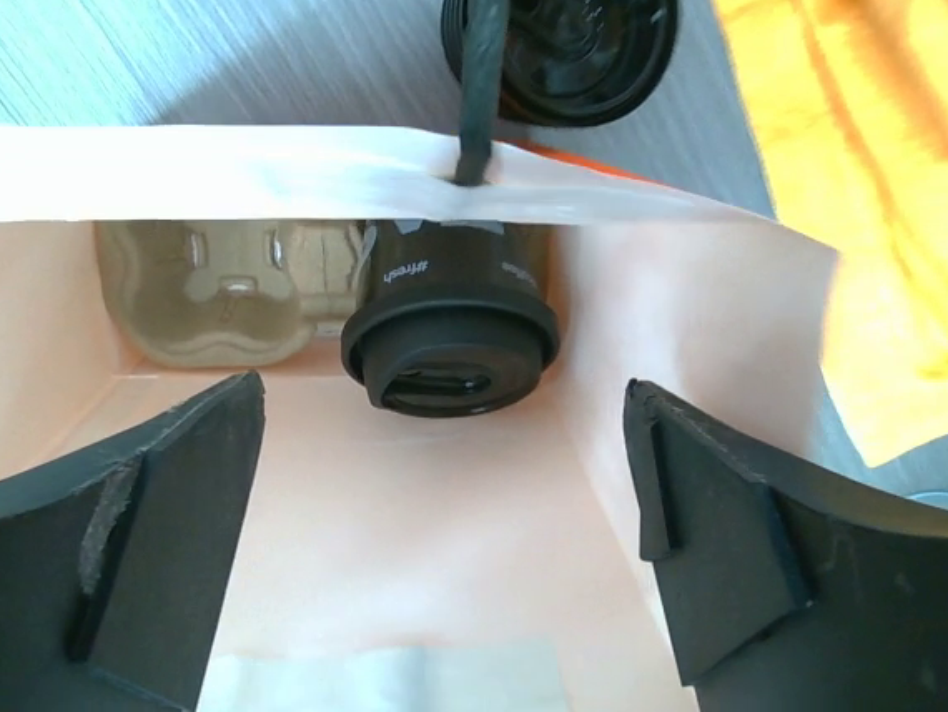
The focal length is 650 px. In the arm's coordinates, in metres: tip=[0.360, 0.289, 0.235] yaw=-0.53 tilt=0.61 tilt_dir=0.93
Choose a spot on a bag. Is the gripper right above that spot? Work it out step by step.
Bag: at (486, 529)
Going straight down, the gripper lands at: (426, 299)
Error right in the picture ~ 0.019 m
Error up in the picture ~ -0.070 m
Picture right, in the arm's axes = (cos(yaw), sin(yaw)) = (cos(-0.53), sin(-0.53)) = (0.863, -0.506)
Picture up, in the arm's axes = (-sin(yaw), cos(yaw)) = (0.506, 0.863)
Move = error right * picture right + error up * picture up = 0.019 * (0.863, -0.506) + (-0.070) * (0.506, 0.863) = (-0.019, -0.070) m
Target = tip + move = (0.360, 0.289) + (-0.019, -0.070) = (0.341, 0.219) m
Length of the move = sqrt((-0.019)**2 + (-0.070)**2) = 0.073 m
Lined up (within 0.02 m)? 0.073 >= 0.02, so no
